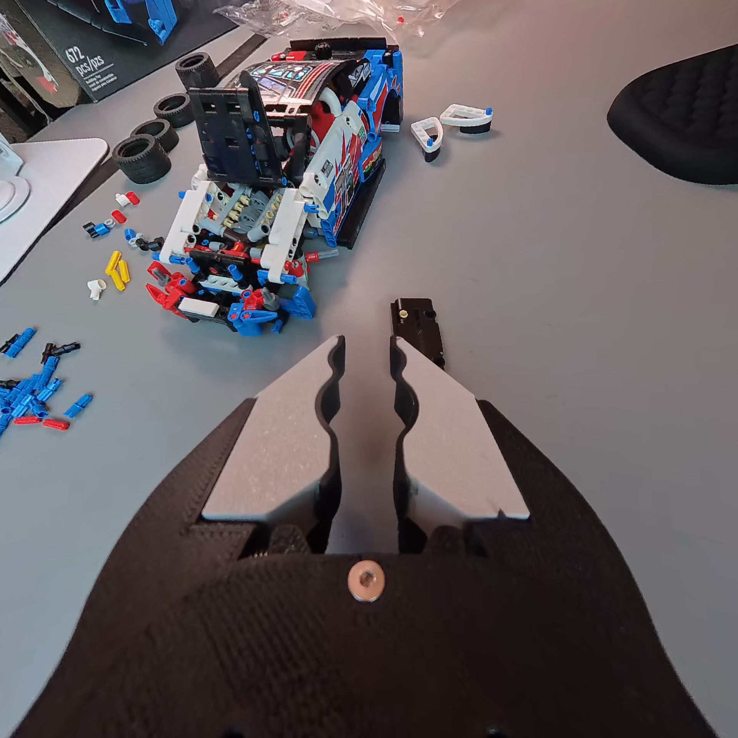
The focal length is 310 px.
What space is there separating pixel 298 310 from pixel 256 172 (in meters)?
0.088

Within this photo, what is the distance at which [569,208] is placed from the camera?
21.9 cm

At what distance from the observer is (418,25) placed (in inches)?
13.05

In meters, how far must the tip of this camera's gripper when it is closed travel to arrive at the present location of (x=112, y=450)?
0.164

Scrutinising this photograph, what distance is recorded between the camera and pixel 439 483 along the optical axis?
70 mm

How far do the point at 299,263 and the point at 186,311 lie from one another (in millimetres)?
74

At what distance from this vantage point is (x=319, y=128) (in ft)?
0.714

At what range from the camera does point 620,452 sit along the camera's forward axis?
148 mm

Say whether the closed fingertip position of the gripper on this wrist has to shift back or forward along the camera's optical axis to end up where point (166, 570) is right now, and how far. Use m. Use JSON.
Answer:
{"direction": "back", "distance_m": 0.098}

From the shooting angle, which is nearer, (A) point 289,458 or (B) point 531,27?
(A) point 289,458

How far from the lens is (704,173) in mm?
208

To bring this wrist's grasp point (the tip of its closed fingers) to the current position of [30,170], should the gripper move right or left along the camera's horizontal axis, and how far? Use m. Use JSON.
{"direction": "left", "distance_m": 0.360}

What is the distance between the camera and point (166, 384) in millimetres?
196

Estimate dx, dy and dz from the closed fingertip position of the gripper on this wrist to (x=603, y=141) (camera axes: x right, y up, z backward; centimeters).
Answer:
(18.5, 16.5, -9.2)

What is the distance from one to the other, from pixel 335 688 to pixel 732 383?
222 millimetres

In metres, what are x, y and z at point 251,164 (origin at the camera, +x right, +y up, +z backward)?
(-0.072, 0.125, -0.190)

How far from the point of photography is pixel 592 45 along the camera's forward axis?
30.6 cm

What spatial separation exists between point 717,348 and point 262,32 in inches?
22.29

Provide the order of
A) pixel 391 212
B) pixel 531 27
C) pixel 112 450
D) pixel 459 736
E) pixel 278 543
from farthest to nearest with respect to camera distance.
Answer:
pixel 531 27, pixel 391 212, pixel 112 450, pixel 278 543, pixel 459 736

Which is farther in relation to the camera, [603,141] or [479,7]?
[479,7]

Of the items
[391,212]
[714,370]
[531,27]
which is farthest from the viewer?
[531,27]

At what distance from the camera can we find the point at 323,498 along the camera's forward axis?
0.071m

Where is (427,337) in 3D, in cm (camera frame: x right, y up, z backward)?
(3.4, 1.8, -18.1)

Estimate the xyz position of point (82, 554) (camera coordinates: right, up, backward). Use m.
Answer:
(-0.145, -0.094, -0.157)

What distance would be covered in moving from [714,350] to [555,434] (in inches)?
3.91

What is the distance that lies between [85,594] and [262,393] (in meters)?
0.153

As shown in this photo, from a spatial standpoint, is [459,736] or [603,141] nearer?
[459,736]
